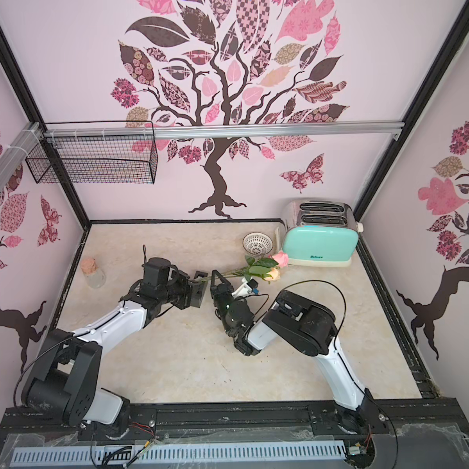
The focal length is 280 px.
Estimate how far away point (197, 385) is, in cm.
81.7
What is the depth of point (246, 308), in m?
0.753
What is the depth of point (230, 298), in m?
0.845
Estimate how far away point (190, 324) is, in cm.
93.0
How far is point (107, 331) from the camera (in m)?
0.514
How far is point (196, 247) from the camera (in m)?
1.151
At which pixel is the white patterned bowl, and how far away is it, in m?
(257, 242), 1.128 m
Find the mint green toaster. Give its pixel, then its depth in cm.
(312, 240), 101.6 cm
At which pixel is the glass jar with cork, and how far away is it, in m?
(95, 277), 0.984 m
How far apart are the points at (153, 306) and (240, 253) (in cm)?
54.5
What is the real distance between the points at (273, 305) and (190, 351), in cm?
37.0
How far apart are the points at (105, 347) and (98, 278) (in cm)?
53.9
